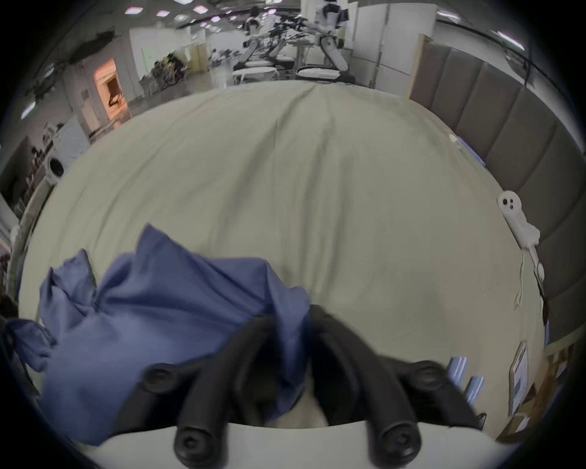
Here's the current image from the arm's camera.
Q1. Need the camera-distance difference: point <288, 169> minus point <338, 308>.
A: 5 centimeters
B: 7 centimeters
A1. B

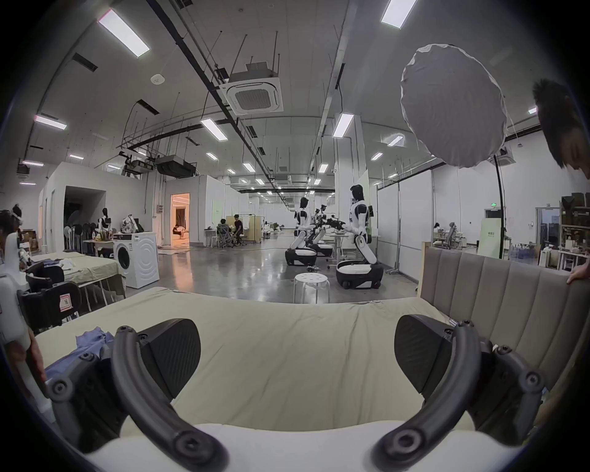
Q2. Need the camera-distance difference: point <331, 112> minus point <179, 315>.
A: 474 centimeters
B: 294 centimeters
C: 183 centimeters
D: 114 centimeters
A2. A

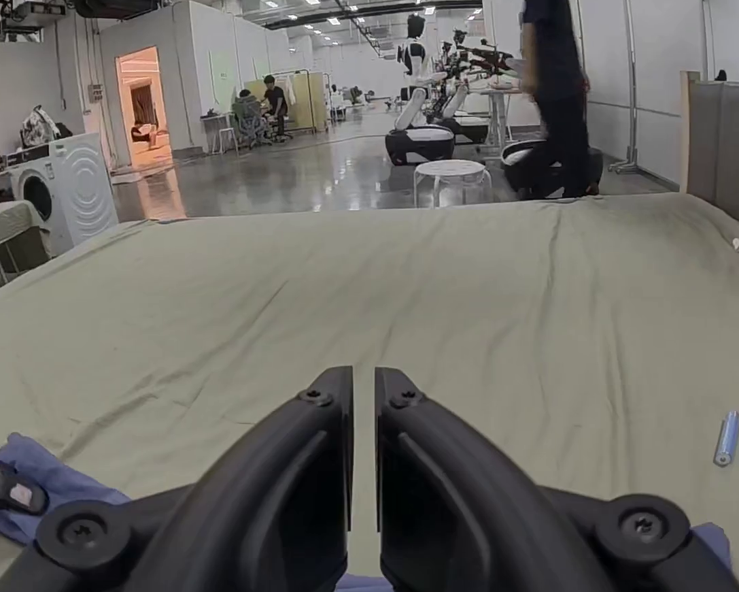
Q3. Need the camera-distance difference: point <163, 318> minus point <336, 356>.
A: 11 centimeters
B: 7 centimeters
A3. A

